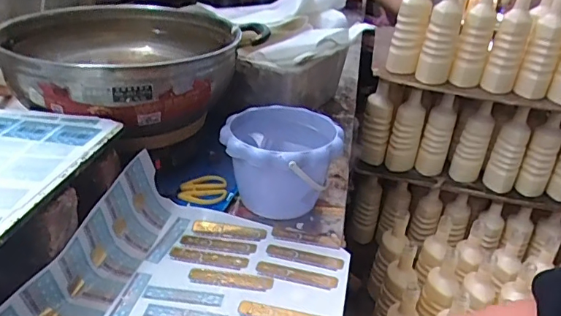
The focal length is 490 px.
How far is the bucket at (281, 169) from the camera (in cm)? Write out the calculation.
Edge pixels: (219, 140), (343, 140)
Physical span ≈ 16.6 cm
Span in the image = 343 - 219 = 124 px
Distance = focal length * physical span / span in the image = 490 * 16.6 / 124 = 65.6 cm
